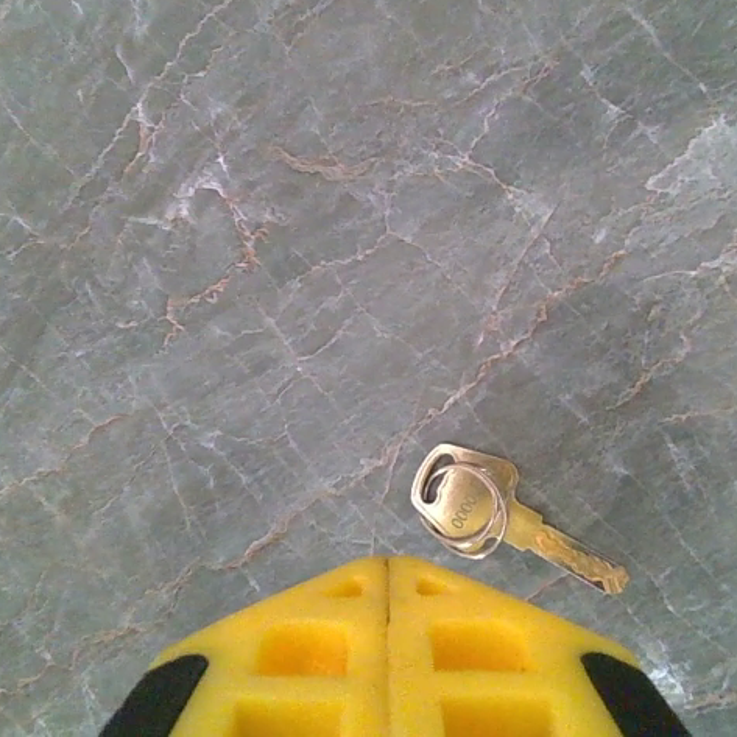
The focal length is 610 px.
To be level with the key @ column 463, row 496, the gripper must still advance 4.6 cm.
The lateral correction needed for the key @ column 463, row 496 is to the right.
